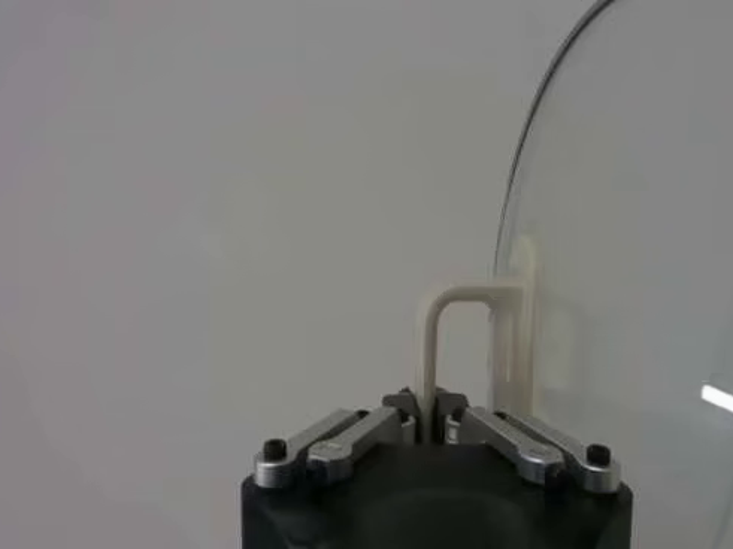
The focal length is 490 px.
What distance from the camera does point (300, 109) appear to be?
473mm

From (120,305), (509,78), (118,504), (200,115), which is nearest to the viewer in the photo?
(509,78)

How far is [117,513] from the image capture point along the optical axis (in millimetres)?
596

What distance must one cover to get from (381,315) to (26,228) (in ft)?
1.233

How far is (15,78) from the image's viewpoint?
1.617 ft

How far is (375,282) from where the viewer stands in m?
0.504

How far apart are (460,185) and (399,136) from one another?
0.247ft

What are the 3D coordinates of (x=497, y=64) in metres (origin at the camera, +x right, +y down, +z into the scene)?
(0.122, -0.193, 0.444)

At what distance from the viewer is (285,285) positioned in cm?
51.5

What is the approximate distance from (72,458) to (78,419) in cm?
5.1

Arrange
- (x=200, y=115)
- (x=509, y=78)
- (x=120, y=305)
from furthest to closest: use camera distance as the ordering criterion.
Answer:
(x=120, y=305)
(x=200, y=115)
(x=509, y=78)

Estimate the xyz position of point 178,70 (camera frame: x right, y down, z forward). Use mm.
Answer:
(-176, -192, 475)

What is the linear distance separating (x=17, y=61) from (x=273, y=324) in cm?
34.7

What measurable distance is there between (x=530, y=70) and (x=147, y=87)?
0.362 metres

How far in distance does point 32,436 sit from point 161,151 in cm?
36.4

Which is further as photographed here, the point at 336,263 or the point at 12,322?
the point at 12,322

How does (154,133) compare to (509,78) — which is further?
(154,133)

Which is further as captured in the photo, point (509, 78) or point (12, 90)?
point (12, 90)

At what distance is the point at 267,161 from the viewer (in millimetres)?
487

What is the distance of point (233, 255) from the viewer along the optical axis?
1.681 feet

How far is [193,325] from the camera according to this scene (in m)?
0.535

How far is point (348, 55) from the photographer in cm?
45.6

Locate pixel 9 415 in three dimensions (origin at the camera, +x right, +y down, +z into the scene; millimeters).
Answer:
(-400, 159, 579)
